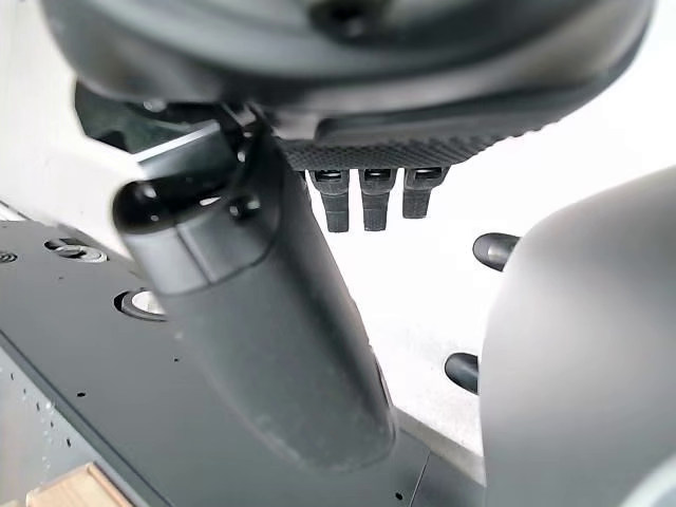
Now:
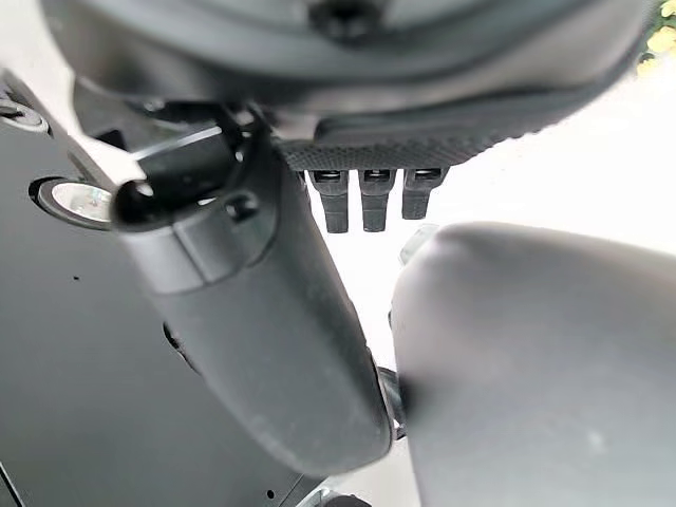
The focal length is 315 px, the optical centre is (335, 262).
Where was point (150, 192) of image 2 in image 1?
on the gripper
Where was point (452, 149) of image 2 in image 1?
on the gripper
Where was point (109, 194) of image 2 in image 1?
hidden
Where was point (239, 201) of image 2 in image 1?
on the gripper
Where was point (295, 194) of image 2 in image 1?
on the gripper
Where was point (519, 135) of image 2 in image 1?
on the gripper
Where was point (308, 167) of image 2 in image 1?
on the gripper
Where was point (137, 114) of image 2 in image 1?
on the gripper
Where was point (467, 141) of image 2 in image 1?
on the gripper
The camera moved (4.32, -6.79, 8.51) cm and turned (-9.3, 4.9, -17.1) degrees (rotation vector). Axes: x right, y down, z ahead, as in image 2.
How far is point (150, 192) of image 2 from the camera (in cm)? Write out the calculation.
In image 1: it moves with the camera, so can't triangulate
Depth by eye ~ 6.3 cm
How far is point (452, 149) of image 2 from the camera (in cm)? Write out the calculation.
In image 1: it moves with the camera, so can't triangulate
Depth by eye ~ 7.9 cm
